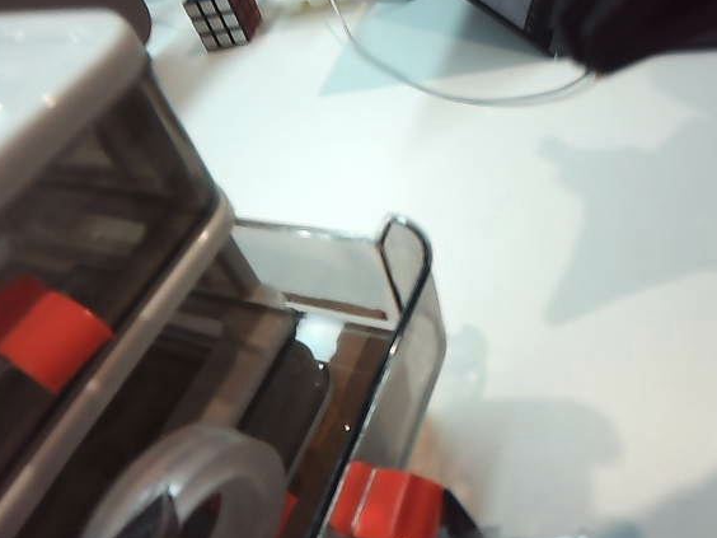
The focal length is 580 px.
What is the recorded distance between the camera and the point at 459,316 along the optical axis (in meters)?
0.352

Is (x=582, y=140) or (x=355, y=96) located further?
(x=355, y=96)

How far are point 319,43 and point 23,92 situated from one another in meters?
0.551

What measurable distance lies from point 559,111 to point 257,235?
0.348m

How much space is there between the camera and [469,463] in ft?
0.959

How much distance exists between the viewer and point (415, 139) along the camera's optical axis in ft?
1.567

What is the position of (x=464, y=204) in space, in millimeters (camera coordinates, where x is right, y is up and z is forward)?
(76, 46, 414)

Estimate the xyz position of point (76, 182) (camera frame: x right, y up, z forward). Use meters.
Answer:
(-0.060, 0.018, 0.125)

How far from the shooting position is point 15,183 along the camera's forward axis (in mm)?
109

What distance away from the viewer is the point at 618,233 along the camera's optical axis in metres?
0.358

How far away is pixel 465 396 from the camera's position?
0.317 metres

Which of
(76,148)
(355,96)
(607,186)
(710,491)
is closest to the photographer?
(76,148)

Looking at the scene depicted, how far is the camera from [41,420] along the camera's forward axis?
127 millimetres

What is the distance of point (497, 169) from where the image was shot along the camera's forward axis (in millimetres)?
426

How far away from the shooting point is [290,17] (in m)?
0.694

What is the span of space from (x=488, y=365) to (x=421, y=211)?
0.139 m

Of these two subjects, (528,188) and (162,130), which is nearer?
(162,130)

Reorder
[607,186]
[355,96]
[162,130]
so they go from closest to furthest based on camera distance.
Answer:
[162,130] → [607,186] → [355,96]

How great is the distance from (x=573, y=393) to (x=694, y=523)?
7.7 cm

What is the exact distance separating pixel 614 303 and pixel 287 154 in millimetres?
305

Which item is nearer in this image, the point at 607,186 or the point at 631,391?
the point at 631,391

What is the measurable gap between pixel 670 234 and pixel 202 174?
296 millimetres

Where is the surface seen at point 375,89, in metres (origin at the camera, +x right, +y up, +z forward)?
(0.016, 0.167, 0.543)
